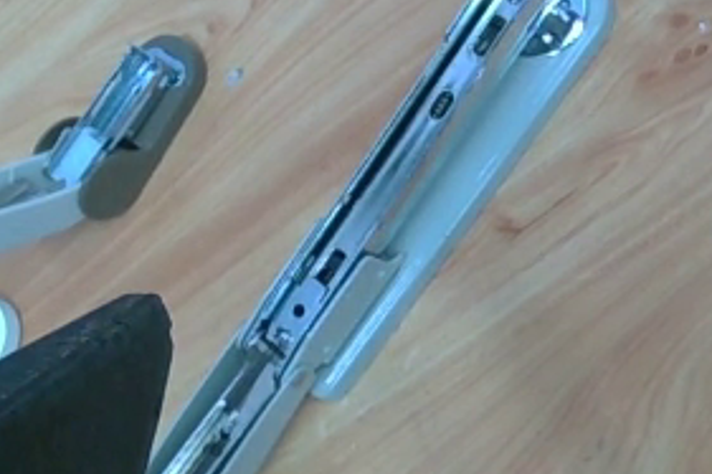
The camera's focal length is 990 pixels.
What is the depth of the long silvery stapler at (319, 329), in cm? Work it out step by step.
True span ≈ 3.8 cm
Edges: (269, 294), (369, 364)
Apparent span = √((369 - 269)² + (364 - 294)²) = 122 px
Depth = focal length · true span / apparent span = 990 · 3.8 / 122 = 30.8 cm
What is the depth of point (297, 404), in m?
0.296
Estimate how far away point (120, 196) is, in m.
0.335
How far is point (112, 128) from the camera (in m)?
0.326
